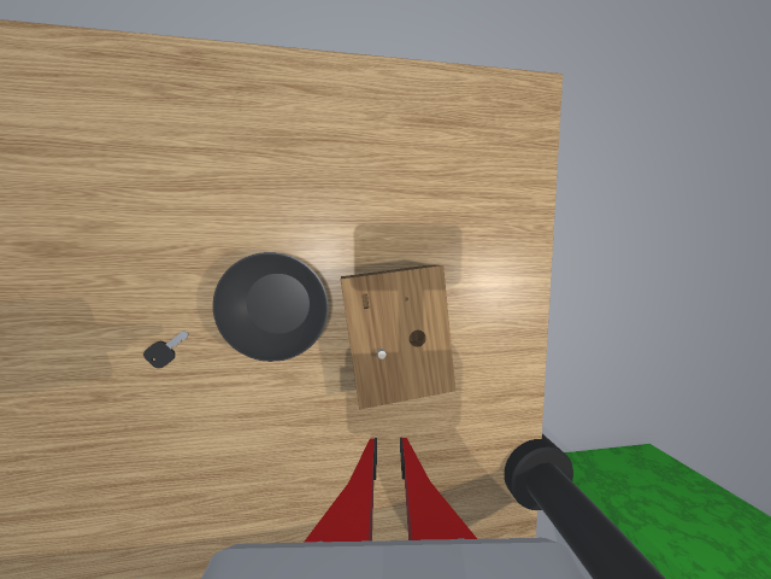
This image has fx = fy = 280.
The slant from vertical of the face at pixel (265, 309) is 90 deg.
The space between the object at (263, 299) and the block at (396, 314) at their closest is 0.6 inches.
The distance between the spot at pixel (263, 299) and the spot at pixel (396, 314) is 5.9 inches.
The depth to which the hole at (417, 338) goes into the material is 0.8 inches.
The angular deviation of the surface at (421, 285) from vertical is 90 deg.
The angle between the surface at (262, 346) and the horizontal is 50 deg.
